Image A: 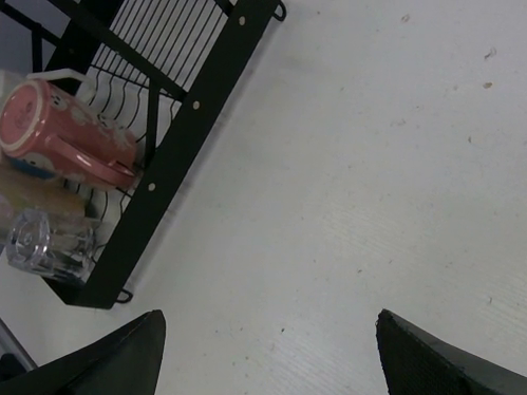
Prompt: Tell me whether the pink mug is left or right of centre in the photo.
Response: left

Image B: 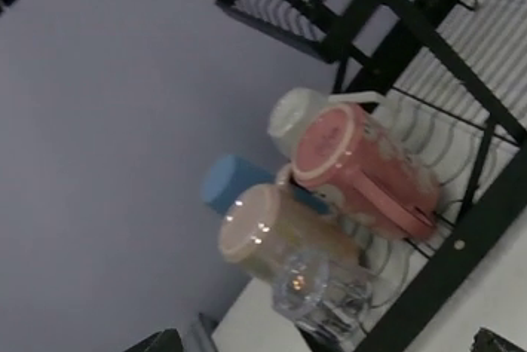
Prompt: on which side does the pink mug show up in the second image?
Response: right

